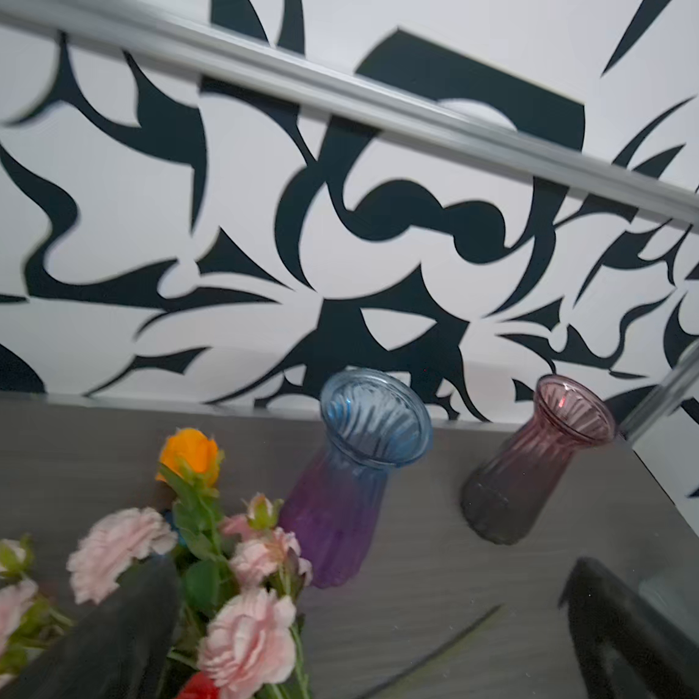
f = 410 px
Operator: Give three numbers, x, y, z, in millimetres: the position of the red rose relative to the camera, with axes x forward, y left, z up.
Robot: (280, 118, -220)
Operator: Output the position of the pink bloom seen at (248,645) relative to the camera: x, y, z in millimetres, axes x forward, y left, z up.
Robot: (303, 88, -204)
